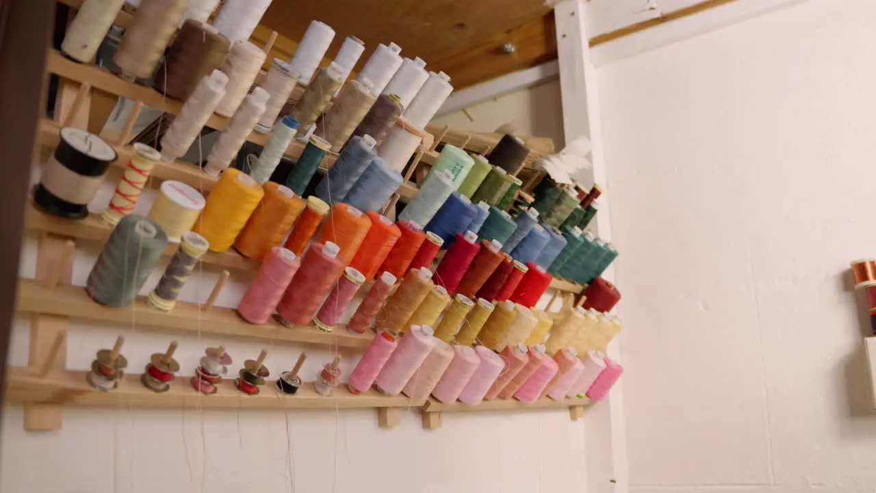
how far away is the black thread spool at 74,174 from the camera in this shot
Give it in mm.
567 millimetres or so.
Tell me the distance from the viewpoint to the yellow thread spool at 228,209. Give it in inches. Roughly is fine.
Looks like 25 inches.
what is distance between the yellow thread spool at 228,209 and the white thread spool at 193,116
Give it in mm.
Approximately 67 millimetres.
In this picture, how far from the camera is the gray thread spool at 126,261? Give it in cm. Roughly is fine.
The depth is 57 centimetres.
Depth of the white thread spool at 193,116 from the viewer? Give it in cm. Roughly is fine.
Looks like 63 centimetres.
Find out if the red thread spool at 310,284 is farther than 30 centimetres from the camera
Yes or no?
yes
